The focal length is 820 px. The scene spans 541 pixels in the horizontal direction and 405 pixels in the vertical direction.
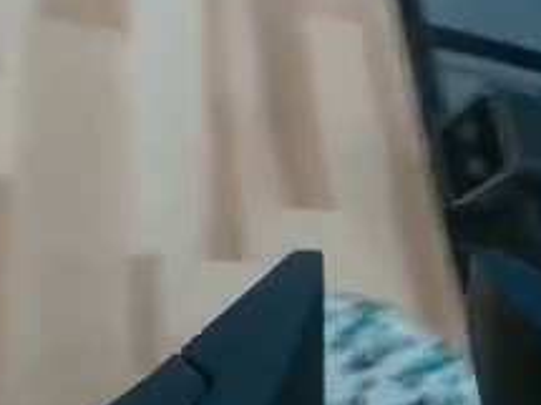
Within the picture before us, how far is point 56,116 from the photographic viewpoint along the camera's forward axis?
0.31 metres

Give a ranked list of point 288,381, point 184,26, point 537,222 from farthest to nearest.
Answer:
point 184,26 → point 537,222 → point 288,381

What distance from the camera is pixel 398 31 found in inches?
16.37

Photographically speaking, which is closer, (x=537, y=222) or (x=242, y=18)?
(x=537, y=222)

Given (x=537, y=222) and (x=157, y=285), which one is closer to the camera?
(x=157, y=285)

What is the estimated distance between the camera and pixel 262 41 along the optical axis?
0.37 metres

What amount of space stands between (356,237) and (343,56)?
0.10 m

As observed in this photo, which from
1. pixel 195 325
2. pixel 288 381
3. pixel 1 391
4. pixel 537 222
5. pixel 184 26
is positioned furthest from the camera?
pixel 184 26

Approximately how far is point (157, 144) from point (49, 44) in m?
0.06

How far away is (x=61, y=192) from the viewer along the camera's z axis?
30.0 cm

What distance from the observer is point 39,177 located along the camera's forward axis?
299 mm

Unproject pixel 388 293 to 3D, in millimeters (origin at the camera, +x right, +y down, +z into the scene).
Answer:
(49, 37, 338)

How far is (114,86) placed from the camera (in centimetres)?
32.9

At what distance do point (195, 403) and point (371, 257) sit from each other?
279 mm

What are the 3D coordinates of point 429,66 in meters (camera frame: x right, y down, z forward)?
(0.082, -0.070, 0.411)

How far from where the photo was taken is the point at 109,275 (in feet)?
0.96

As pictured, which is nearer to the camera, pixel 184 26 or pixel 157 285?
pixel 157 285

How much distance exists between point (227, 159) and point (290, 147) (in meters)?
0.03

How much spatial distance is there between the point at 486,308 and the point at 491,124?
0.848 feet

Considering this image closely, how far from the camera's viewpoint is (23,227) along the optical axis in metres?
0.29

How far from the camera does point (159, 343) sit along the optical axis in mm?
289

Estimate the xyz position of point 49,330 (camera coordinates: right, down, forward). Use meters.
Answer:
(-0.072, 0.042, 0.275)

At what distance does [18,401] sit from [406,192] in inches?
7.32
